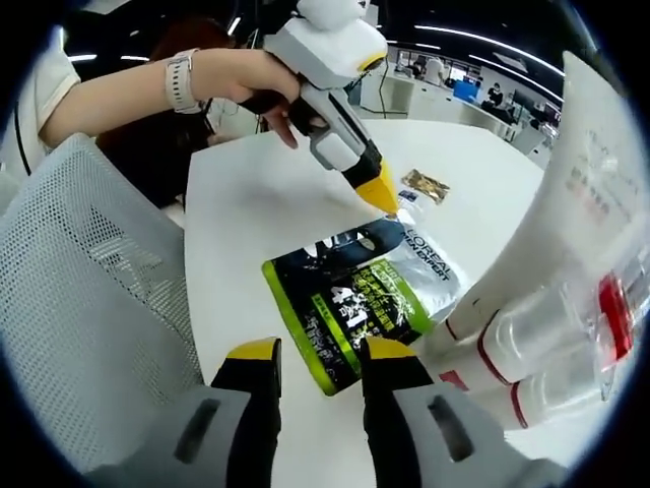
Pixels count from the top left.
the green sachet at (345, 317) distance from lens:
0.15 metres.
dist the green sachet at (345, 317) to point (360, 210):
0.12 metres.
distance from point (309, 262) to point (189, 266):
0.11 metres.
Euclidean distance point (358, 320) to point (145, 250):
0.21 metres.
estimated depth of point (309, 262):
0.18 metres.
